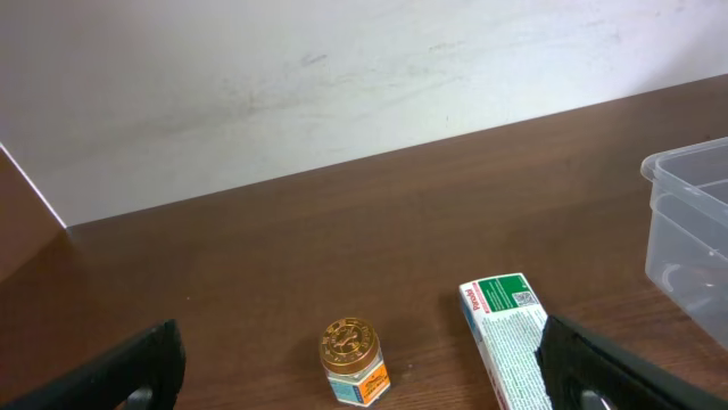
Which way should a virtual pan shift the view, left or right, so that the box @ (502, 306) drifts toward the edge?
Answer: Left.
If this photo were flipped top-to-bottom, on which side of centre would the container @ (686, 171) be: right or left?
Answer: Right.
